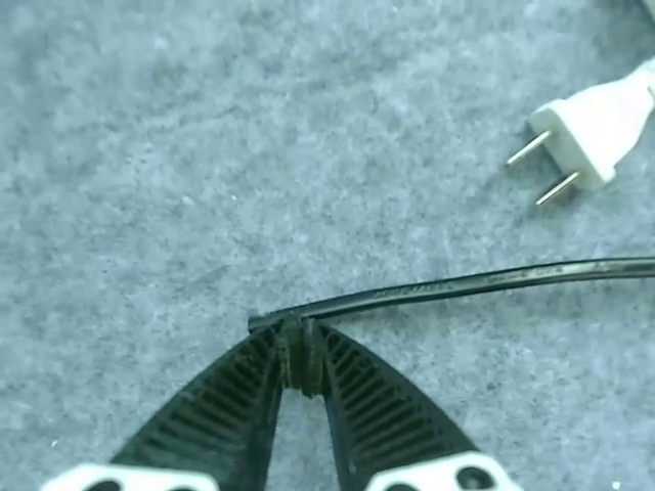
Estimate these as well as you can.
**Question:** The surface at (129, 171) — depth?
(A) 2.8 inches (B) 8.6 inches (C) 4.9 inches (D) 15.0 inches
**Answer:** C

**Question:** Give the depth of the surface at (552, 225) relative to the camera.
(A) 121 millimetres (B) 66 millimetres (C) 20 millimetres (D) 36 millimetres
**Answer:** A

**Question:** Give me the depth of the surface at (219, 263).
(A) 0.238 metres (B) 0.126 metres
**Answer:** B

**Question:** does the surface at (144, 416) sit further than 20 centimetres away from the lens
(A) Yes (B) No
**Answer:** B

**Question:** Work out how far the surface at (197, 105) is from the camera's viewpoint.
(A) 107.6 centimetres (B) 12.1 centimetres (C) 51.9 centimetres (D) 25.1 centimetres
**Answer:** B

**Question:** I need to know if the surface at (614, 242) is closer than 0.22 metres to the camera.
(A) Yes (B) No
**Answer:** A

